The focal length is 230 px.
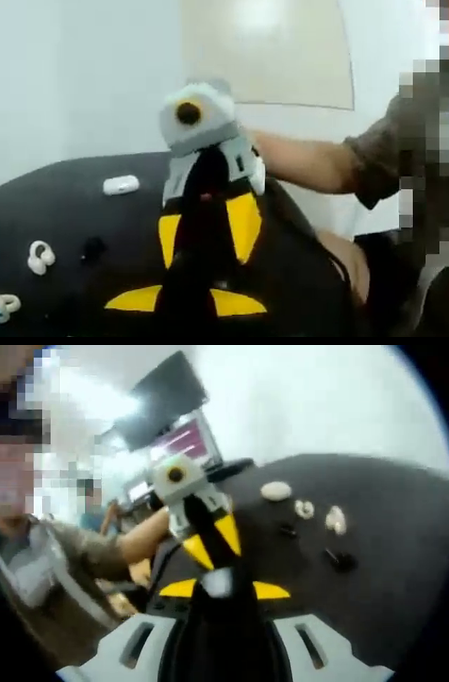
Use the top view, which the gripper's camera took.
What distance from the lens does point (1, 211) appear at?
0.764 feet

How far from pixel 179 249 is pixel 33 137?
70.7 centimetres

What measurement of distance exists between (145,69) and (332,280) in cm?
71.9

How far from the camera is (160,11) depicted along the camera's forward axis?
1.925ft

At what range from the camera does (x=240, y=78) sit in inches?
26.16

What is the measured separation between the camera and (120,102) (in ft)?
2.172

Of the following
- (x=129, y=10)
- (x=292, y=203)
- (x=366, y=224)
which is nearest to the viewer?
(x=292, y=203)

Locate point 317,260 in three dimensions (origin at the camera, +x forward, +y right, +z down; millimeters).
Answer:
(164, 80, 73)

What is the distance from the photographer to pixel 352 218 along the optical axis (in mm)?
786

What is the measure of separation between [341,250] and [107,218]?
32.1 centimetres

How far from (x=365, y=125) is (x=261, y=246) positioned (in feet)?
2.453

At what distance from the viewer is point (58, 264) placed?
0.467ft

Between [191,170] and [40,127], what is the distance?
682 mm

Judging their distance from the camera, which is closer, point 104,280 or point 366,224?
point 104,280

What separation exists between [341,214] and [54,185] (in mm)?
920

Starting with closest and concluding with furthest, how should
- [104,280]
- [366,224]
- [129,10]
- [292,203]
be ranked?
[104,280]
[292,203]
[129,10]
[366,224]

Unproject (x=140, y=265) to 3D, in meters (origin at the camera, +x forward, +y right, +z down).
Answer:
(0.158, -0.065, 0.077)

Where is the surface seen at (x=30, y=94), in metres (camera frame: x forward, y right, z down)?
(0.490, -0.599, -0.255)

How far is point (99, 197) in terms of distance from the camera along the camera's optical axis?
0.999 feet

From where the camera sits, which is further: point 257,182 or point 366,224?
point 366,224

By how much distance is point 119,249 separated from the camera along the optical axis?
17.8cm

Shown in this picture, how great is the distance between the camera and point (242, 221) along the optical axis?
148 mm

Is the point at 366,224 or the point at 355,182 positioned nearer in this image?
the point at 355,182
